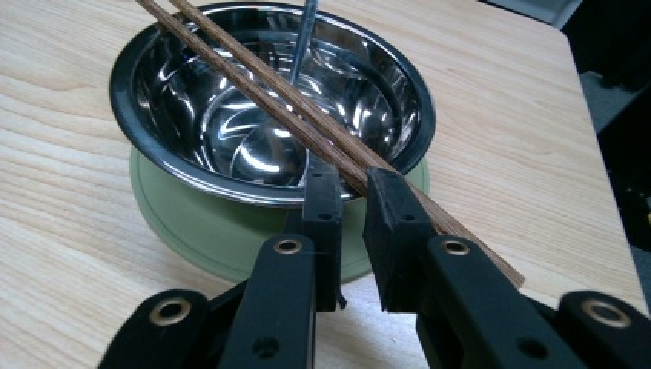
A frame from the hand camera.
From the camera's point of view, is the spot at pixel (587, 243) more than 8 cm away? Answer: yes
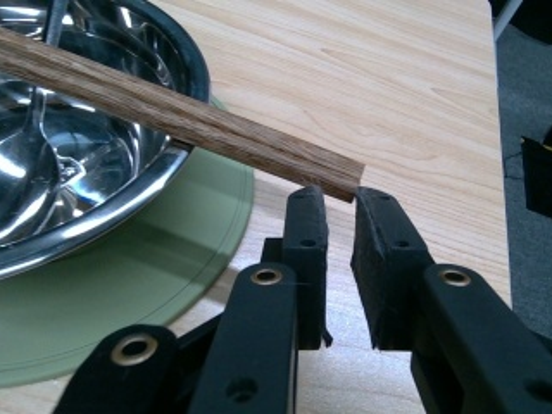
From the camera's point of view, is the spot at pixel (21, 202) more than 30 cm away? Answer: no
